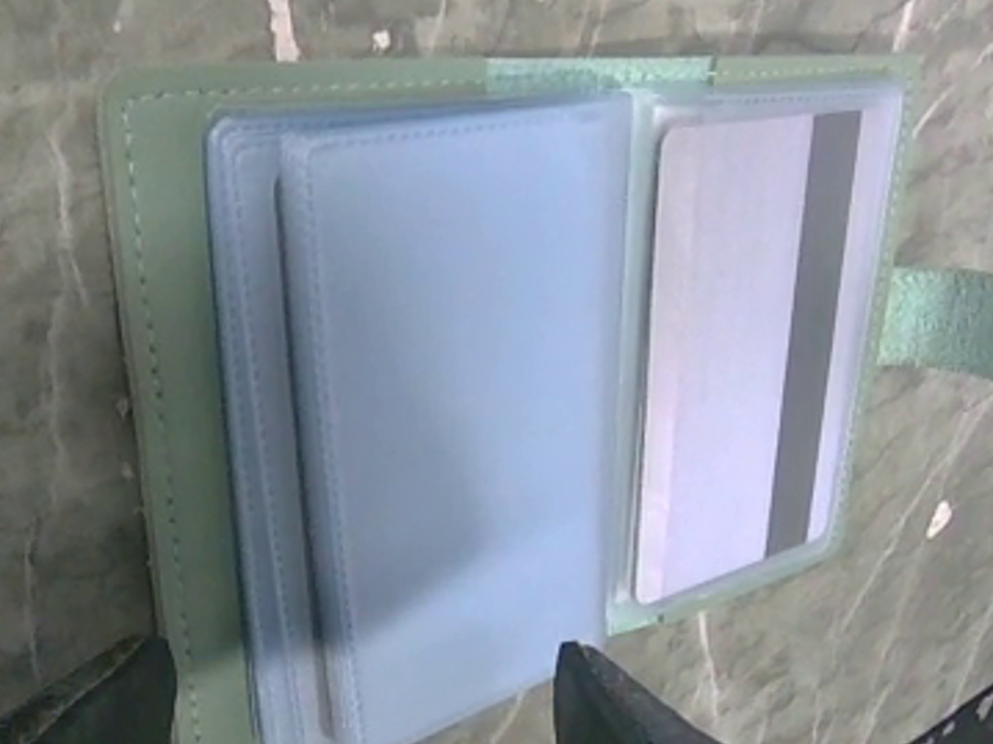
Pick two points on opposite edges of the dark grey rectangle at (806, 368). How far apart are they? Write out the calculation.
Actual size ≈ 8.3 cm
Edges: (784, 547), (839, 114)
Size in the image = √((839 − 784)² + (547 − 114)²) = 436 px
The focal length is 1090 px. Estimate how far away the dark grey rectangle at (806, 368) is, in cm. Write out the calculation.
Depth = focal length × actual size ÷ size in the image = 1090 × 8.3 ÷ 436 = 20.8 cm
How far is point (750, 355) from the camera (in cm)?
19.7
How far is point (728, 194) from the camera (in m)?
0.18
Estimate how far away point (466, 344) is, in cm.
15.7
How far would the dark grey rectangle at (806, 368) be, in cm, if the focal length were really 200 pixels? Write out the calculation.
Depth = focal length × actual size ÷ size in the image = 200 × 8.3 ÷ 436 = 3.8 cm
